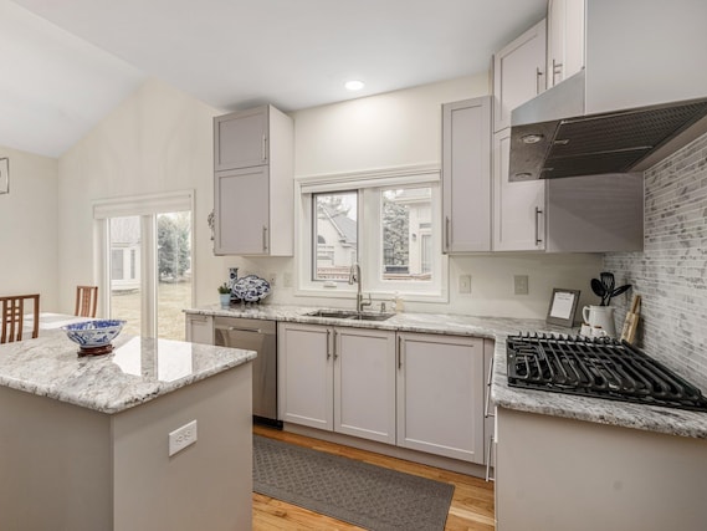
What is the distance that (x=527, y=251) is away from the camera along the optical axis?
240 centimetres

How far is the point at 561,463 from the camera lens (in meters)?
1.15

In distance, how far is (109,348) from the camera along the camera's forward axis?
1509 millimetres

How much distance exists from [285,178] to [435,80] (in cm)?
143

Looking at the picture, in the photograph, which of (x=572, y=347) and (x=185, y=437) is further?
(x=572, y=347)

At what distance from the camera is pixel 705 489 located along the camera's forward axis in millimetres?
1039

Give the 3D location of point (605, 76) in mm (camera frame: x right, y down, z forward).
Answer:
(700, -526, 1089)

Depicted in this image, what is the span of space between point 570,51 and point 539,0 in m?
0.80

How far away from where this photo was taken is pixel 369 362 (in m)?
2.52

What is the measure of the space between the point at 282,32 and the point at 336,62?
0.46 m

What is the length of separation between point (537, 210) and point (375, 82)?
61.4 inches

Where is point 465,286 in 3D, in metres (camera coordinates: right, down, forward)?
(0.81, 0.15, 2.82)

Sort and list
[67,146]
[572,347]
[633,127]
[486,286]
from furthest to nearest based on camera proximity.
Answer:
[67,146] → [486,286] → [572,347] → [633,127]

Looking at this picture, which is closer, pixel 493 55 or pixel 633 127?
pixel 633 127

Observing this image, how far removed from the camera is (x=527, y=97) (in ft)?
7.39

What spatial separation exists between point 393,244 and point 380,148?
2.57 ft

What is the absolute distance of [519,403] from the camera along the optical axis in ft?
3.78

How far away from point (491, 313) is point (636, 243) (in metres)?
1.06

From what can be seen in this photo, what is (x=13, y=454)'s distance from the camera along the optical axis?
1226 millimetres

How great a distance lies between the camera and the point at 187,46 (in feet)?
7.85

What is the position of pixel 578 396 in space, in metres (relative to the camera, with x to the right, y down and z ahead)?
(0.69, 0.40, 1.20)

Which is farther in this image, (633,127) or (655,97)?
(633,127)

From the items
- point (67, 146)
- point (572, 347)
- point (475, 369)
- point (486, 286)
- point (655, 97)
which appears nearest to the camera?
point (655, 97)
